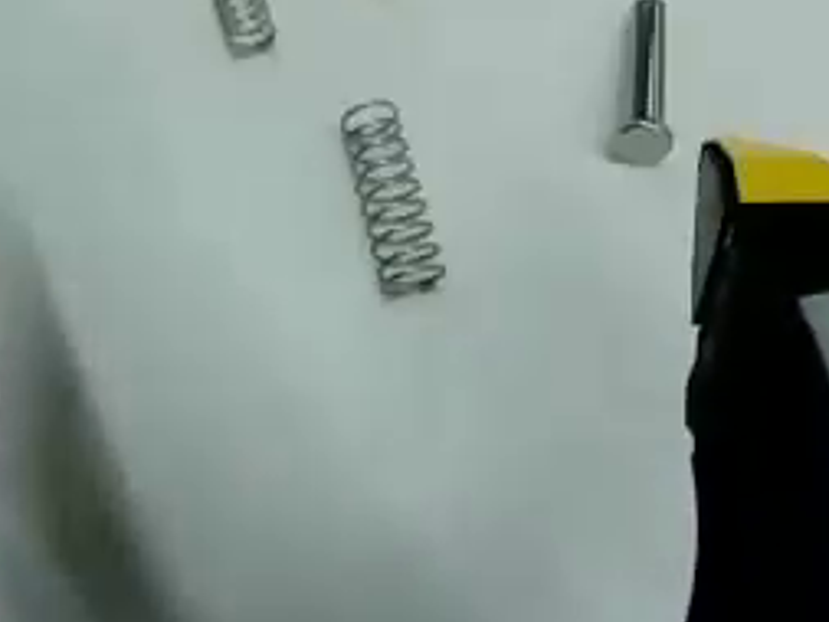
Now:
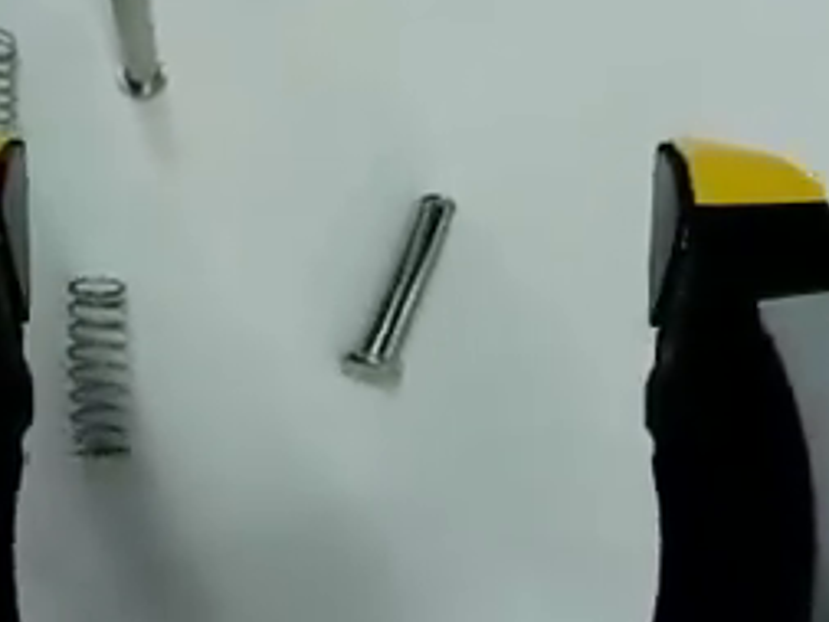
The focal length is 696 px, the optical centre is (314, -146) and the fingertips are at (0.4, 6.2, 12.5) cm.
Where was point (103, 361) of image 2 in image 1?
[395, 181]
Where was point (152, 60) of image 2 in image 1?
out of view
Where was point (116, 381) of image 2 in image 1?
[411, 198]
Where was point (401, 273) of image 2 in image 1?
[639, 52]
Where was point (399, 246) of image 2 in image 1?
[626, 42]
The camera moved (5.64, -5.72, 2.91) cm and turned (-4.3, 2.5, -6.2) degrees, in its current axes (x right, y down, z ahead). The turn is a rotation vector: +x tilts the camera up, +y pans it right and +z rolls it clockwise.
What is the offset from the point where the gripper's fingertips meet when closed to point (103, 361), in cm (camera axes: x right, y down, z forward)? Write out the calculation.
In image 1: (395, 181)
Lens distortion: too large to triangulate
Depth by eye ~ 13.8 cm
Right of the camera ~ -5.4 cm
Down from the camera ~ 13.1 cm
Offset = (right, down, depth) - fingertips = (-5.4, 13.1, 13.8) - (0.4, 6.2, 12.5) = (-5.8, 6.9, 1.3) cm
Between the fingers? no
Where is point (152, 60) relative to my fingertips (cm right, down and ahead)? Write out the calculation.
In image 1: out of view, so can't triangulate
Depth by eye ~ 20.6 cm
Right of the camera ~ -5.0 cm
Down from the camera ~ 6.4 cm
Offset = (right, down, depth) - fingertips = (-5.0, 6.4, 20.6) - (0.4, 6.2, 12.5) = (-5.4, 0.2, 8.1) cm
Between the fingers? no
